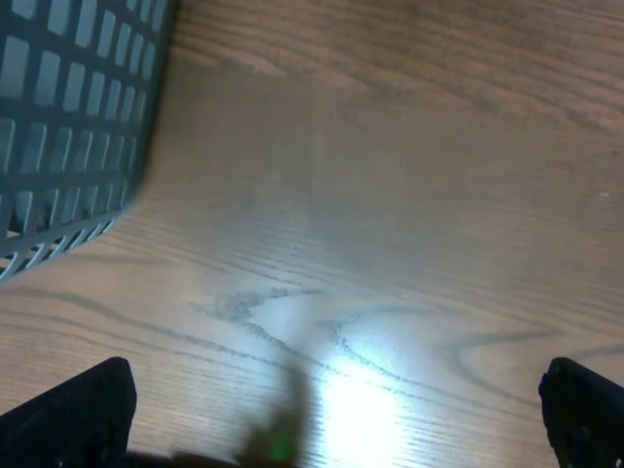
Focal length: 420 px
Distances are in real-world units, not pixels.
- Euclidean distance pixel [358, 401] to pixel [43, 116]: 13.3 inches
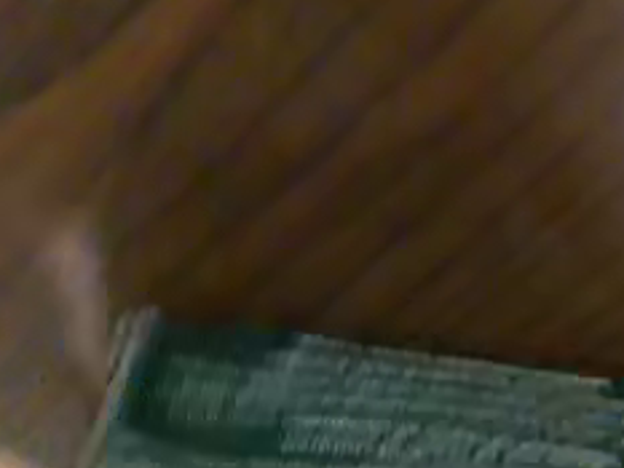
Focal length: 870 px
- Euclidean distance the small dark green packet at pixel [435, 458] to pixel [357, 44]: 1.4 inches
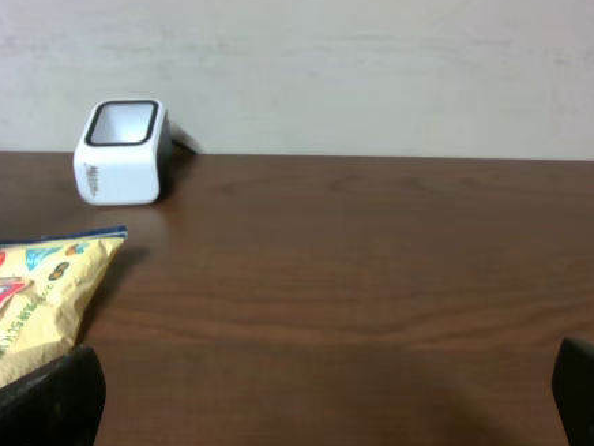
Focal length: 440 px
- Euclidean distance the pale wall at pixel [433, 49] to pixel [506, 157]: 7.0 inches
